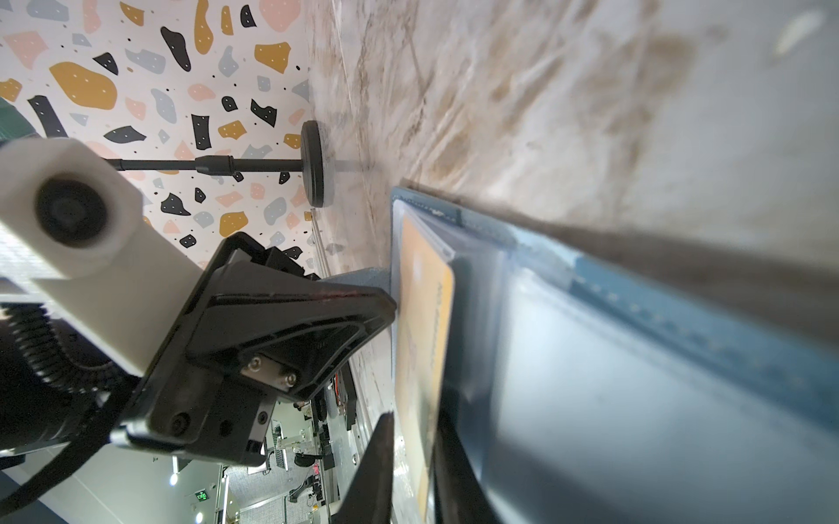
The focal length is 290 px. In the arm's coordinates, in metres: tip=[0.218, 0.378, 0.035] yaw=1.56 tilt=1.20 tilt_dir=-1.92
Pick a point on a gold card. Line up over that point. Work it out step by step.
Gold card: at (426, 275)
Where the gripper would land: (418, 426)
Offset right in the image: about 0.001 m
Offset up in the image: about 0.047 m
Image right, in the arm's axes = (cos(yaw), sin(yaw)) = (cos(1.56), sin(1.56)) = (0.011, 1.000)
Image up, in the arm's axes = (-sin(yaw), cos(yaw)) = (-1.000, 0.011)
Move = offset right * image right + offset up * image up = 0.001 * (0.011, 1.000) + 0.047 * (-1.000, 0.011) = (-0.047, 0.002) m
Goal = tip + move = (0.218, 0.378) + (-0.047, 0.002) = (0.171, 0.380) m
Distance to move = sqrt((-0.047)^2 + 0.002^2) = 0.047 m
Lined up already (within 0.02 m)? 0.047 >= 0.02, so no
